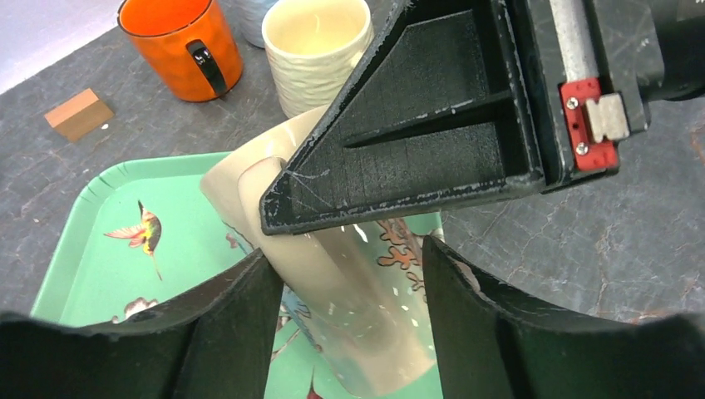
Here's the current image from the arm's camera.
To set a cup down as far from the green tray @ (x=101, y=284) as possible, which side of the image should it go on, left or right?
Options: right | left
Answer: right
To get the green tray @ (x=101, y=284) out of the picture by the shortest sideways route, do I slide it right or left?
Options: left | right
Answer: left
